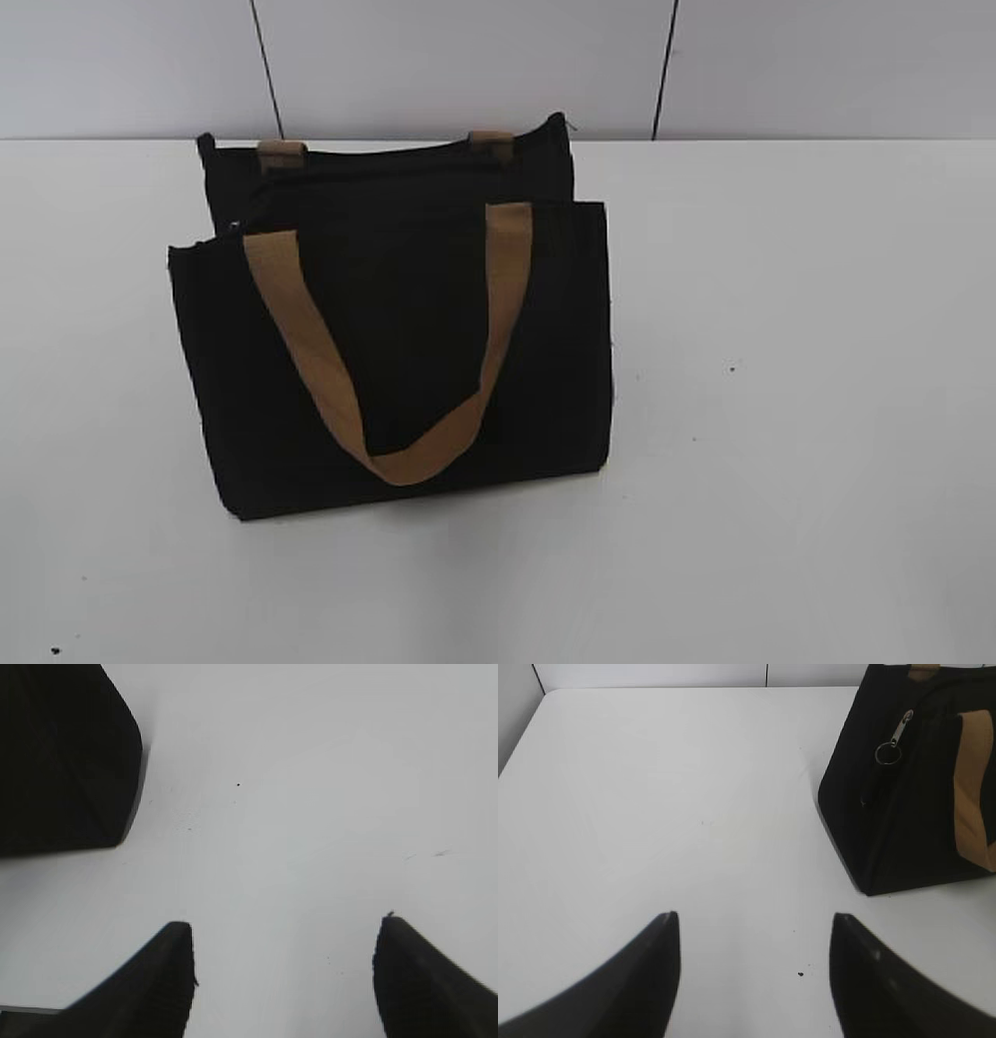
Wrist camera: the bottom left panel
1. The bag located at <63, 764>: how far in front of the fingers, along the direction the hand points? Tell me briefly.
25.8 cm forward.
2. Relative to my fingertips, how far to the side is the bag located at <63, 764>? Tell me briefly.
Close to 17.1 cm left.
